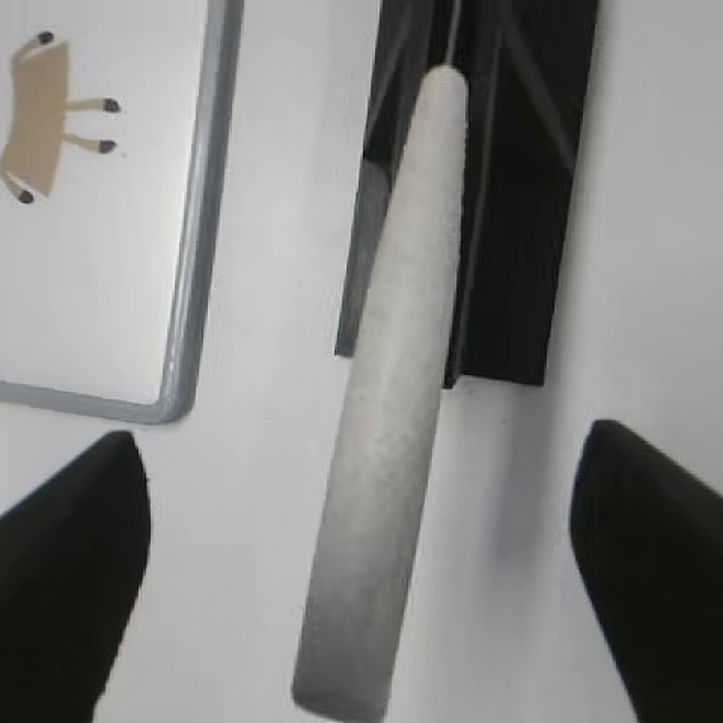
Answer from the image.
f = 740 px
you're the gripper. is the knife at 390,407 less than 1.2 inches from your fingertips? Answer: yes
